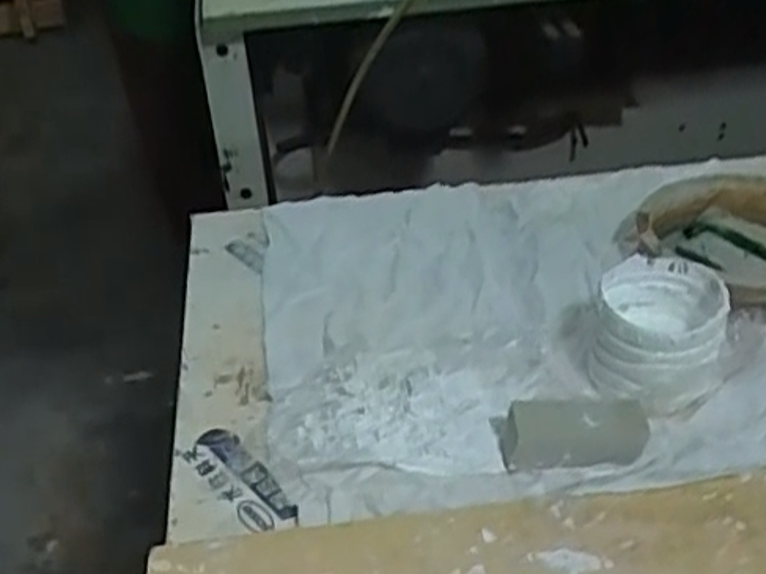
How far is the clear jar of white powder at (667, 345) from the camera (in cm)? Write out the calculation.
Edge pixels: (660, 256), (660, 416)
Physical size ≈ 8.8 cm
Size in the image = 416 - 256 = 160 px
Focal length ≈ 940 px
Depth = focal length * physical size / size in the image = 940 * 8.8 / 160 = 51.7 cm
